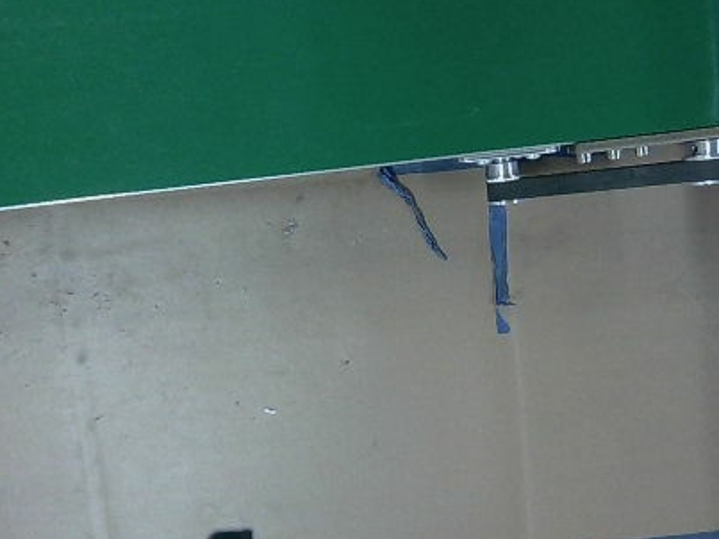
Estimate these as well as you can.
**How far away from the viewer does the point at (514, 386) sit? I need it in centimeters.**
48.0 centimeters

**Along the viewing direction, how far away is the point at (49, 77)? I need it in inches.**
15.9 inches

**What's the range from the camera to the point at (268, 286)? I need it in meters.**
0.483 meters

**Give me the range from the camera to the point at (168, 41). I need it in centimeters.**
39.8 centimeters

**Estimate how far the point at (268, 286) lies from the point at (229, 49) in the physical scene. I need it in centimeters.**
14.3 centimeters

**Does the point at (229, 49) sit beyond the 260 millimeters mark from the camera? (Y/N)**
Y

